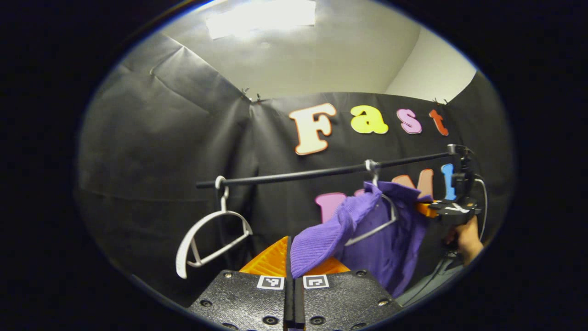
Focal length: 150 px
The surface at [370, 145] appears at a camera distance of 0.681 metres.
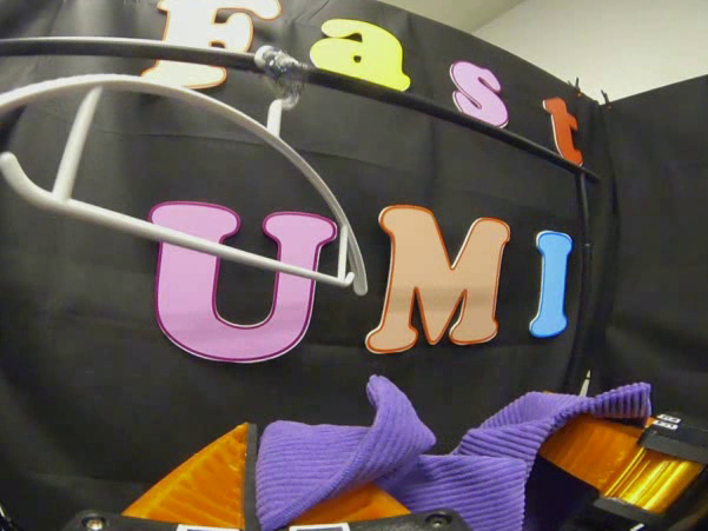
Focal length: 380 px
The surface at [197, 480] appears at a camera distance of 0.087 metres.
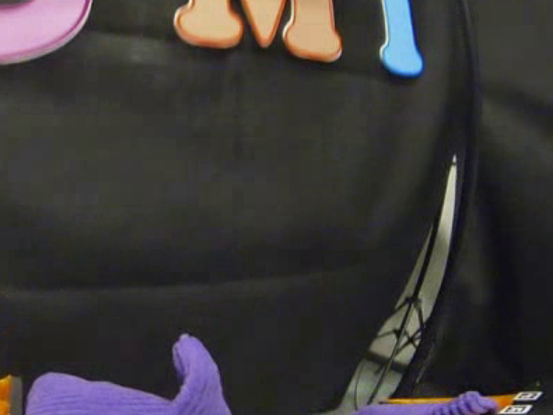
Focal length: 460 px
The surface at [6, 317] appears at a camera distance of 0.395 metres.
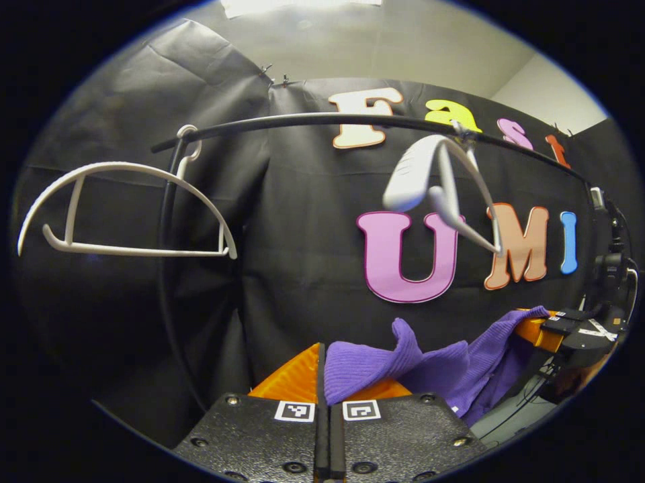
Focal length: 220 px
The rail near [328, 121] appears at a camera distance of 0.203 metres.
